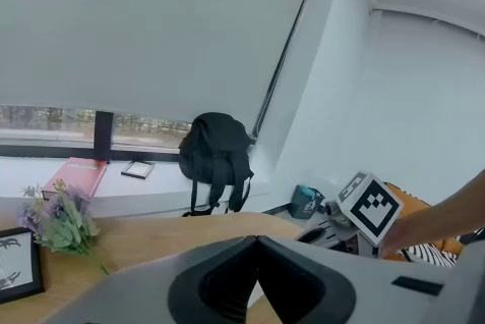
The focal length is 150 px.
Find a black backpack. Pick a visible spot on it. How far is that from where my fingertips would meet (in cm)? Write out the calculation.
Where the fingertips would meet: pixel (265, 235), depth ≈ 11.0 cm
Black backpack: pixel (217, 142), depth ≈ 69.7 cm
Forward = object depth - fingertip depth = 69.7 - 11.0 = 58.7 cm
Right of the fingertips ≈ -18.2 cm
Down from the fingertips ≈ -15.9 cm
Total distance = sqrt(forward^2 + right^2 + down^2) = sqrt(58.7^2 + (-18.2)^2 + (-15.9)^2) = 63.5 cm
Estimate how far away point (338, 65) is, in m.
1.02
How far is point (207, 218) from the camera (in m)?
0.41
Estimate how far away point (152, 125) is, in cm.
71.0
